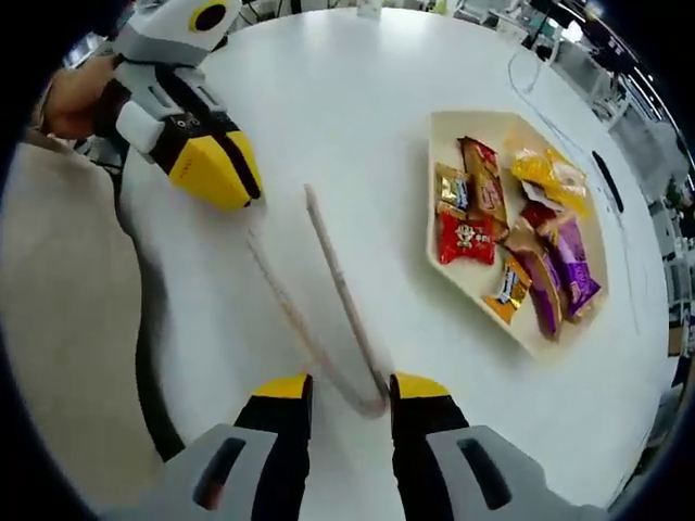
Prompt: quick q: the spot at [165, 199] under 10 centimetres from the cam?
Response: Nope

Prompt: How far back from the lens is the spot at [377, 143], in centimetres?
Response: 16.2 centimetres

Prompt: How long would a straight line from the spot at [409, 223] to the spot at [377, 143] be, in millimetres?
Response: 73 millimetres

